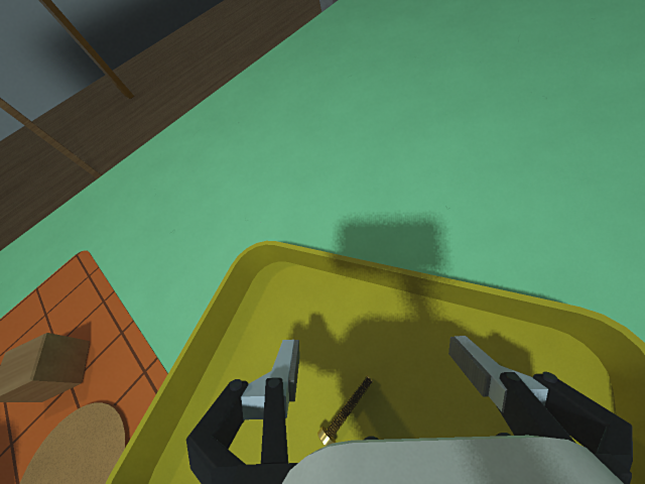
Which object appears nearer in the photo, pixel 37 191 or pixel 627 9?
pixel 627 9

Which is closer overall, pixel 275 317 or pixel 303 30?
pixel 275 317

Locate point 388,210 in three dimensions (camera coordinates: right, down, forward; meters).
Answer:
(0.062, -0.030, 0.236)

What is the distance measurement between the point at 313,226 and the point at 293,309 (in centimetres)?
8.4

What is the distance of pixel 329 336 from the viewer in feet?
0.609

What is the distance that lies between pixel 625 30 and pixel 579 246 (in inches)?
11.97

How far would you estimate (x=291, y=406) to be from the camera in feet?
0.551

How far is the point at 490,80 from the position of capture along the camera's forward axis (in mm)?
296

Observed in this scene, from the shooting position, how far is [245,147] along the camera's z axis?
0.354 meters

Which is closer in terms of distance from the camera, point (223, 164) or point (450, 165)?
point (450, 165)

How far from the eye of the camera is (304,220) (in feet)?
0.839

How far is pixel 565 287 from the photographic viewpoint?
0.547 ft

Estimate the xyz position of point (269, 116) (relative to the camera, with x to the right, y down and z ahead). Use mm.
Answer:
(-80, -190, 383)

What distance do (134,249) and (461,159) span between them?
14.70 inches

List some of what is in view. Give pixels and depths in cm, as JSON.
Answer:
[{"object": "coaster", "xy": [81, 448], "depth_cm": 18.8}, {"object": "bolt", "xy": [343, 414], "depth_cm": 15.2}, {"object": "cube", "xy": [42, 368], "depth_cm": 20.0}, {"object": "tray", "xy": [380, 344], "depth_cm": 17.4}]

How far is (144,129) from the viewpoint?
200.9cm

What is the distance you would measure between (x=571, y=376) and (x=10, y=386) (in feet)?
1.250

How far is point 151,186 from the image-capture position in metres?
0.365
